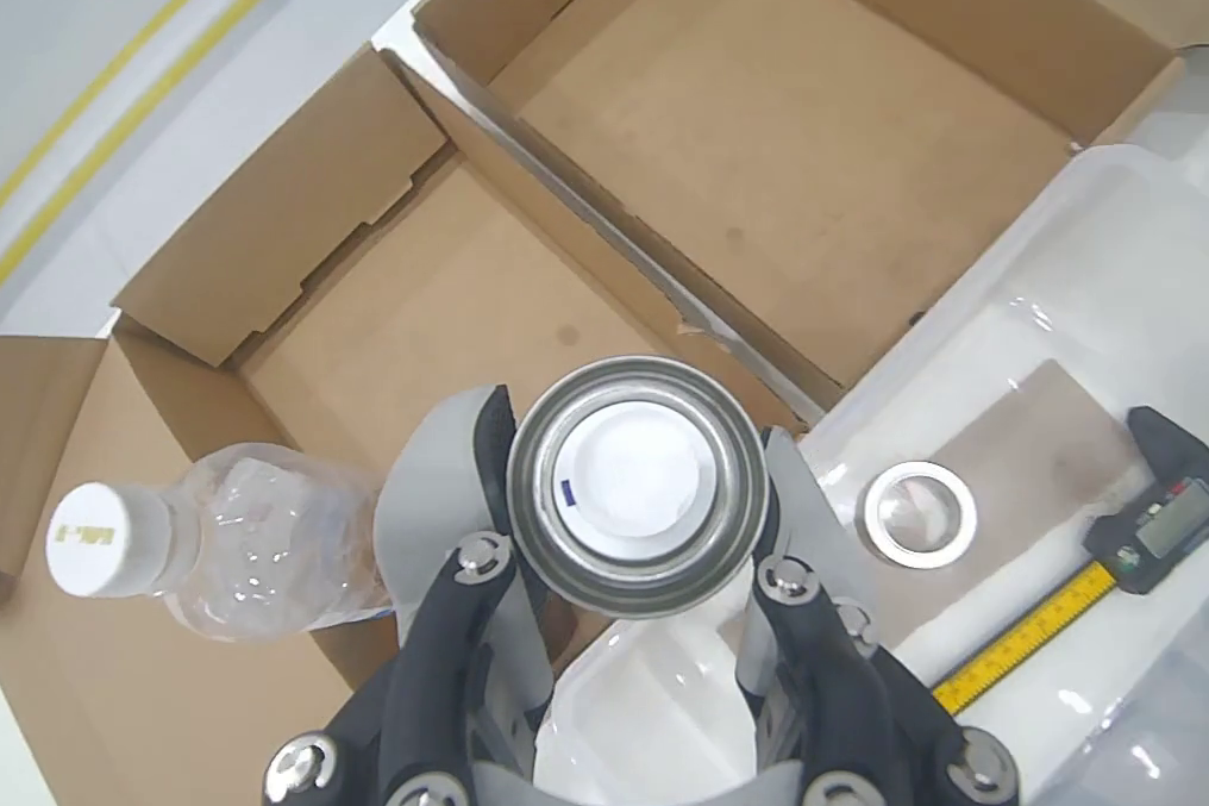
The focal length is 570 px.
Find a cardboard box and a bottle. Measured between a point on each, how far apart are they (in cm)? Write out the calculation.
Cardboard box: at (808, 33), depth ~ 33.0 cm
Bottle: at (258, 544), depth ~ 17.1 cm
Difference in the image plane ~ 35.0 cm
Depth difference = 33.0 - 17.1 = 15.9 cm
Total distance = sqrt(difference in the image plane**2 + depth difference**2) = sqrt(35.0**2 + 15.9**2) = 38.4 cm
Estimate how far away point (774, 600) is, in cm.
8.9
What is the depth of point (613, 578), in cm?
9.9
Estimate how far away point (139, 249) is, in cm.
150.6
